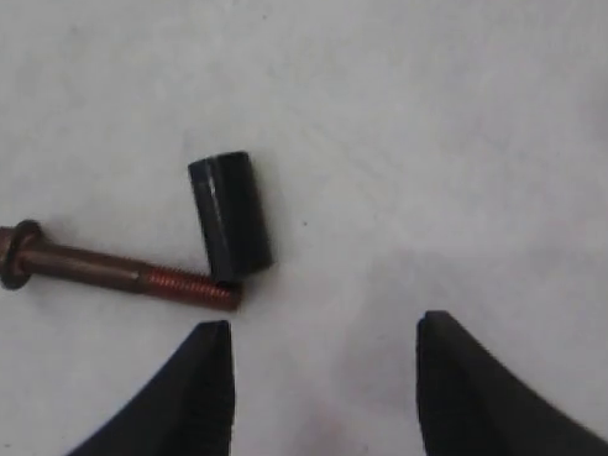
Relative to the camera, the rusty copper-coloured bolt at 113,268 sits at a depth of 17.6 cm.
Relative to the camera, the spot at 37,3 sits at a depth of 18.3 cm.
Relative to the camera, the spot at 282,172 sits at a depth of 17.8 cm.
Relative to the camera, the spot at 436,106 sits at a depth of 17.0 cm.
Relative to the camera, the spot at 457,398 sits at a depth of 9.2 cm.
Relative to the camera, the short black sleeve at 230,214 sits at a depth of 16.4 cm.
